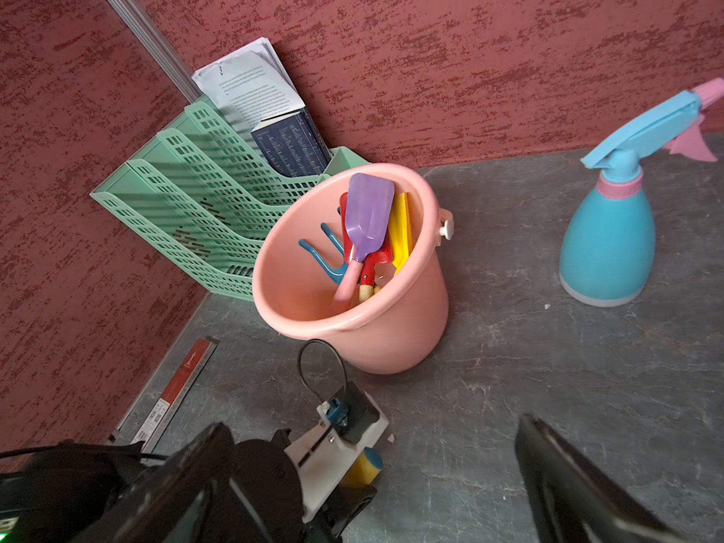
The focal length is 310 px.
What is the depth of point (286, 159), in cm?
65.8
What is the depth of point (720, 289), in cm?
31.4
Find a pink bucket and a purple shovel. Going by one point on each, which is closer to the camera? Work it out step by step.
Pink bucket: at (387, 332), depth ≈ 29.3 cm
Purple shovel: at (372, 191), depth ≈ 37.1 cm
Comparison: 29.3 < 37.1
Closer to the camera: pink bucket
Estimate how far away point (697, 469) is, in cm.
25.2
